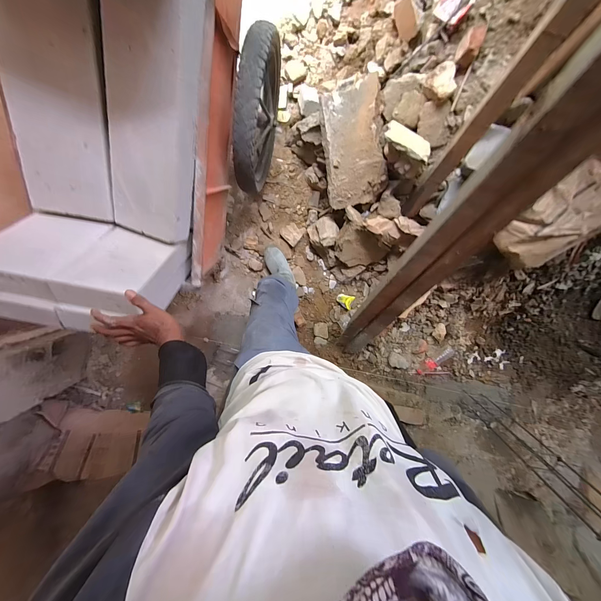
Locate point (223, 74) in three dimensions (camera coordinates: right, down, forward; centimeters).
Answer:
(-22.9, -67.4, 76.4)

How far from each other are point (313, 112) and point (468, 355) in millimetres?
1485

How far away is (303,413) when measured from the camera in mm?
373

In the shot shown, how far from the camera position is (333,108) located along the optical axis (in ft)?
3.133

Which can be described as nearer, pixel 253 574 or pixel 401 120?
pixel 253 574

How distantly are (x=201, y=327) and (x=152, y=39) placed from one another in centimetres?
111.4

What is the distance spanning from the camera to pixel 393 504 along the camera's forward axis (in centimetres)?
21.7

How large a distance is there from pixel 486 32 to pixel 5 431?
228.6 cm

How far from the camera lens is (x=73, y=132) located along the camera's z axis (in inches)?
25.06

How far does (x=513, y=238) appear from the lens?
2.953ft

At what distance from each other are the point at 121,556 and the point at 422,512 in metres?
0.225

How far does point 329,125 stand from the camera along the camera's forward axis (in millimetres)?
990

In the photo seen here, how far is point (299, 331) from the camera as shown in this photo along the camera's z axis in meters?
1.401

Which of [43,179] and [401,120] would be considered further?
[401,120]

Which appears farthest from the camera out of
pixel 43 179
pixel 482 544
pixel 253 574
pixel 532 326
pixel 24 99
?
pixel 532 326

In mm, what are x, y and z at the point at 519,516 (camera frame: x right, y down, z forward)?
(1197, 1182, 1397)

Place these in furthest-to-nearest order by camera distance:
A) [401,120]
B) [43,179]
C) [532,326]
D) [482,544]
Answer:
[532,326] > [401,120] > [43,179] > [482,544]

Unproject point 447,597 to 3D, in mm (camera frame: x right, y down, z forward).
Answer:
(72, 145, 125)

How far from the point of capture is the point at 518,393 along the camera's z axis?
1474 mm

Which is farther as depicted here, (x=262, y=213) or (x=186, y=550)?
(x=262, y=213)

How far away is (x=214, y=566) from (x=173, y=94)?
2.645ft

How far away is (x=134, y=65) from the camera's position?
584 millimetres

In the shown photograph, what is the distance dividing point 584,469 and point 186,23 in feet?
8.285
